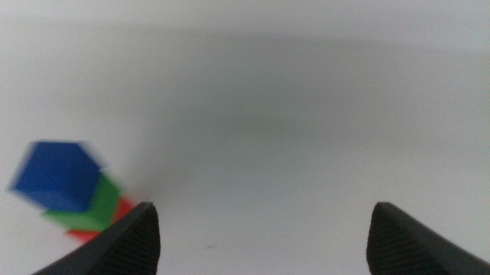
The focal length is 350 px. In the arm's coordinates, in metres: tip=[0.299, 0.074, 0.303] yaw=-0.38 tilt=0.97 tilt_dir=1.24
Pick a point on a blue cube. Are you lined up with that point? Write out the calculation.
Blue cube: at (60, 174)
Spot straight below the gripper: below the picture
Offset right in the picture ≈ -0.180 m
Offset up in the picture ≈ 0.109 m
Picture right, in the arm's axes = (cos(yaw), sin(yaw)) = (cos(-0.38), sin(-0.38)) = (0.929, -0.371)
Picture up, in the arm's axes = (-sin(yaw), cos(yaw)) = (0.371, 0.929)
Move = offset right · picture right + offset up · picture up = -0.180 · (0.929, -0.371) + 0.109 · (0.371, 0.929) = (-0.127, 0.168) m
Goal = tip + move = (0.299, 0.074) + (-0.127, 0.168) = (0.172, 0.242) m
Length of the move = √((-0.127)² + 0.168²) = 0.211 m
Lined up (within 0.02 m)? 0.211 ≥ 0.02, so no
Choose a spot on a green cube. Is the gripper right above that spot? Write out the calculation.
Green cube: at (93, 220)
Spot straight below the gripper: below the picture
Offset right in the picture ≈ -0.172 m
Offset up in the picture ≈ 0.091 m
Picture right, in the arm's axes = (cos(yaw), sin(yaw)) = (cos(-0.38), sin(-0.38)) = (0.929, -0.371)
Picture up, in the arm's axes = (-sin(yaw), cos(yaw)) = (0.371, 0.929)
Move = offset right · picture right + offset up · picture up = -0.172 · (0.929, -0.371) + 0.091 · (0.371, 0.929) = (-0.126, 0.148) m
Goal = tip + move = (0.299, 0.074) + (-0.126, 0.148) = (0.173, 0.222) m
Length of the move = √((-0.126)² + 0.148²) = 0.194 m
Lined up (within 0.02 m)? 0.194 ≥ 0.02, so no
